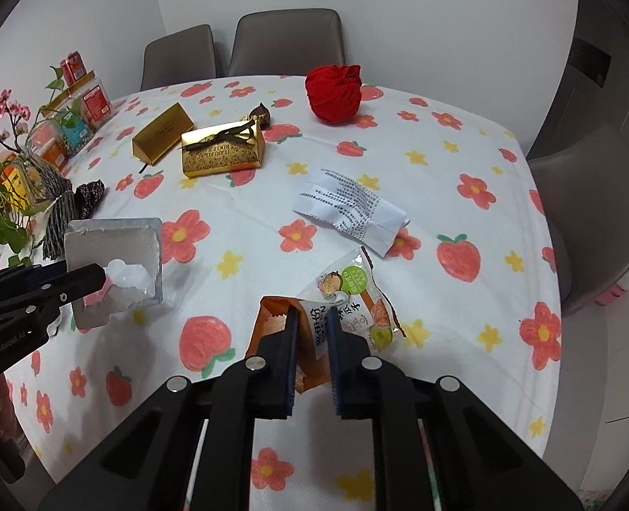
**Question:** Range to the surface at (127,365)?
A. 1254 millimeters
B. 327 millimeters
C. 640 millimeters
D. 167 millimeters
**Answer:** D.

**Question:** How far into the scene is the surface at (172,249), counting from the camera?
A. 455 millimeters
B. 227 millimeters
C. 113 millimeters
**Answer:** B.

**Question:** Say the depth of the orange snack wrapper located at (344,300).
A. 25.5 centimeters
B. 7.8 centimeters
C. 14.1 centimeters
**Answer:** C.

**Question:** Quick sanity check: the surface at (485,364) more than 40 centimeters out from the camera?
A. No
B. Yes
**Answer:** A.

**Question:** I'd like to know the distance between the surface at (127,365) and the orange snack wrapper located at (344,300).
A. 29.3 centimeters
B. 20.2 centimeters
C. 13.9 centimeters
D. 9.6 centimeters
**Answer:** B.

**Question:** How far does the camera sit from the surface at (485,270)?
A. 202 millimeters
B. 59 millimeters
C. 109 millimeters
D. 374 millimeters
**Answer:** A.

